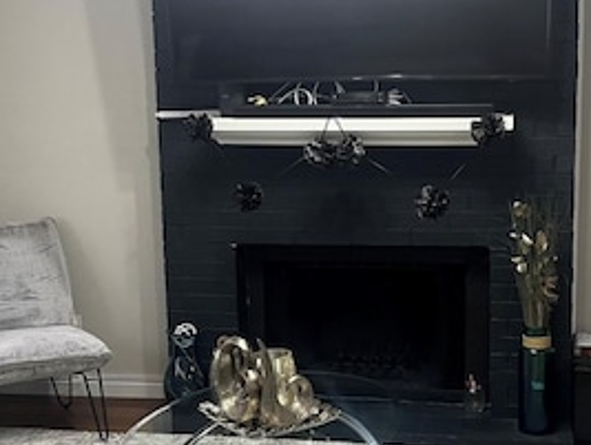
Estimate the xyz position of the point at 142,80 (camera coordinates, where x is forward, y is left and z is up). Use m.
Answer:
(4.91, 0.68, 0.63)

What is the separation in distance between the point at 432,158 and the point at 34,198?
1.89 metres

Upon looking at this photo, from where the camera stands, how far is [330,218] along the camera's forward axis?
15.3 ft

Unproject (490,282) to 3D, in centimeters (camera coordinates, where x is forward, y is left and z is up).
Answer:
(452, -81, -25)

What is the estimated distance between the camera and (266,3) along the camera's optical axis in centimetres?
447

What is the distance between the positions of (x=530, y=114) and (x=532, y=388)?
1.10 m

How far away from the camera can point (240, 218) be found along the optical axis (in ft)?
15.6

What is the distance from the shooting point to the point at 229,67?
4576 millimetres

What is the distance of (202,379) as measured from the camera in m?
4.76

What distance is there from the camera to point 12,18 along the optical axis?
16.4 feet

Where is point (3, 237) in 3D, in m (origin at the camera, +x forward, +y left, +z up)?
(4.84, 1.29, -0.07)

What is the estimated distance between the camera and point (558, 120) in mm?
4359

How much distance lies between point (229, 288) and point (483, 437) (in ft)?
4.20

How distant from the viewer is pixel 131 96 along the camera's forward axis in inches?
194

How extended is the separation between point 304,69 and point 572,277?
4.53 ft

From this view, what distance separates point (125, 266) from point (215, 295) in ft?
1.72

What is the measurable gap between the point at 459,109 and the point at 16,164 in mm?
2109

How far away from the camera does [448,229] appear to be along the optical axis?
14.9 ft
